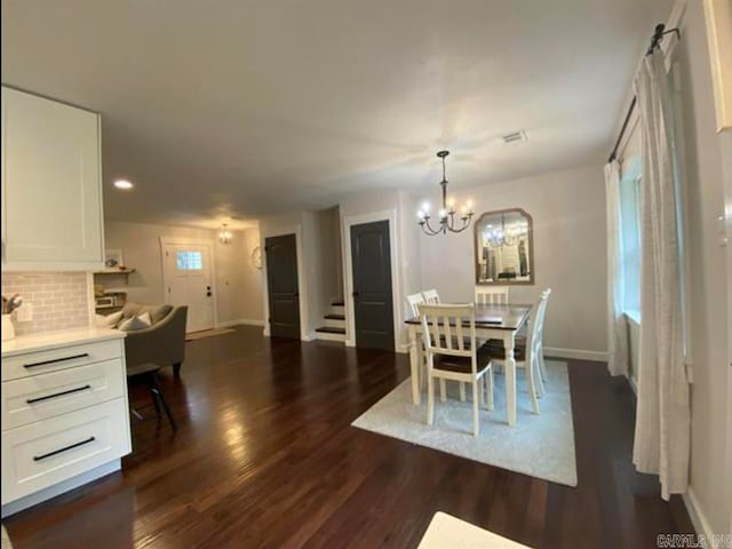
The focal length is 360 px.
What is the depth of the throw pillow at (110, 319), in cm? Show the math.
Edge pixels: (95, 321), (122, 318)
True size: about 34.3 cm
Size in pixels = sqrt((122 - 95)^2 + (321 - 318)^2) = 27 px
Depth = focal length * true size / size in pixels = 360 * 34.3 / 27 = 457.3 cm
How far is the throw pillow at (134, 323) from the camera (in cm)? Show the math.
Edge pixels: (117, 328), (151, 318)
True size: about 37.6 cm
Size in pixels = sqrt((151 - 117)^2 + (328 - 318)^2) = 35 px
Depth = focal length * true size / size in pixels = 360 * 37.6 / 35 = 386.7 cm
